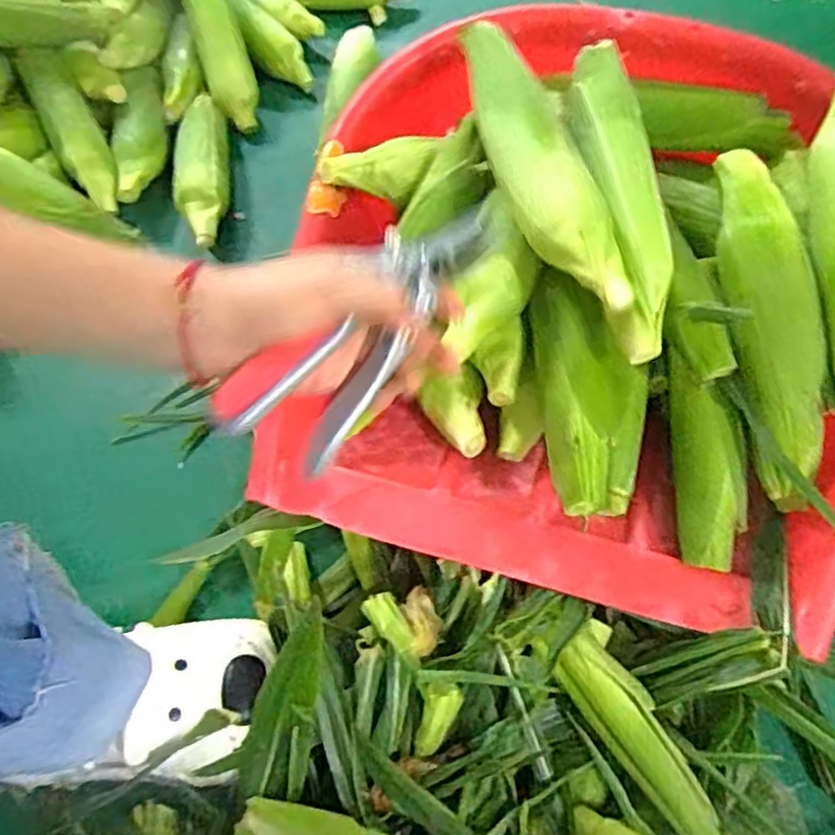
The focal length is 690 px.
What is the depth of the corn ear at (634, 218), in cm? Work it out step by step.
Edges: (591, 45), (659, 354)
True size across the line of sight: about 21.6 cm
Apparent size = sqrt((659 - 591)^2 + (354 - 45)^2) = 316 px
Distance from the camera = focal length * true size / apparent size = 690 * 21.6 / 316 = 47.2 cm
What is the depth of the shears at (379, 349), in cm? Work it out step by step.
Edges: (455, 221), (253, 430)
True size across the line of sight: about 16.0 cm
Apparent size = sqrt((455 - 253)^2 + (430 - 221)^2) = 291 px
Distance from the camera = focal length * true size / apparent size = 690 * 16.0 / 291 = 37.9 cm
